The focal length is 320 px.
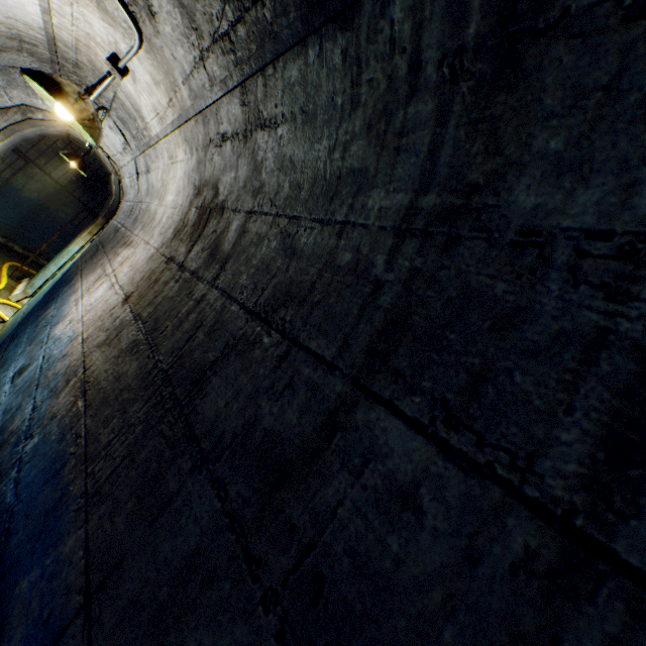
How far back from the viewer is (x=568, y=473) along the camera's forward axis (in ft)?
1.16

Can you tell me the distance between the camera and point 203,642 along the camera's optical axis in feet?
1.59

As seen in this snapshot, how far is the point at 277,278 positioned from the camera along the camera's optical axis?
95cm

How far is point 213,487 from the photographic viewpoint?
659mm

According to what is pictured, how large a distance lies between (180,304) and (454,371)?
46.5 inches

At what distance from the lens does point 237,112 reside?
1.36 meters

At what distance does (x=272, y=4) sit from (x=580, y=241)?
3.65 feet

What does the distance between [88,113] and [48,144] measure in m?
7.37

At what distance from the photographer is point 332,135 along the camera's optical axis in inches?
35.0

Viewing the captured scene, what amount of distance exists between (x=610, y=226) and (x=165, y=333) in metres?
1.32

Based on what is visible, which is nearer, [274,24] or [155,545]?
[155,545]

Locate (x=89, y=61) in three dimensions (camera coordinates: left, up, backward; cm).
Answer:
(181, 202, -250)

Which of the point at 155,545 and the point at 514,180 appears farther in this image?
the point at 155,545

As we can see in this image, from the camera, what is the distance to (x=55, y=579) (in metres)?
0.75

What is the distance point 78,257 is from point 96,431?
463cm

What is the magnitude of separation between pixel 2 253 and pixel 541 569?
36.4ft

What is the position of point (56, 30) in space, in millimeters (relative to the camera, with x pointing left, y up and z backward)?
(1847, 2021, -2234)

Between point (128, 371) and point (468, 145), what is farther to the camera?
point (128, 371)

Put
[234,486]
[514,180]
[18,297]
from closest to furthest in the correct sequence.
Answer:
[514,180]
[234,486]
[18,297]

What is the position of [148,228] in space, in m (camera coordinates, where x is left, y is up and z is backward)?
(1.44, 0.78, -2.67)

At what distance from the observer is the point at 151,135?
2.72 metres

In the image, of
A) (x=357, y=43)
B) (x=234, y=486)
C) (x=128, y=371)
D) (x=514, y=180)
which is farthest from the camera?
(x=128, y=371)

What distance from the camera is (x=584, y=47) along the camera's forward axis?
445mm
